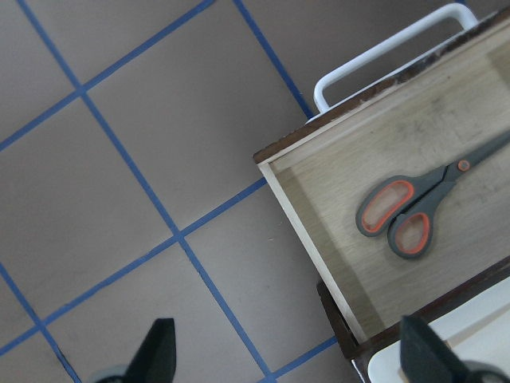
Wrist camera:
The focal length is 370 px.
remaining gripper advance to the scissors seen at <402, 203>:
22.6 centimetres
the scissors seen at <402, 203> left/right from fingers:
right 13.9 centimetres
required vertical end effector shift to the scissors seen at <402, 203>, wrist frame:
up 2.2 centimetres
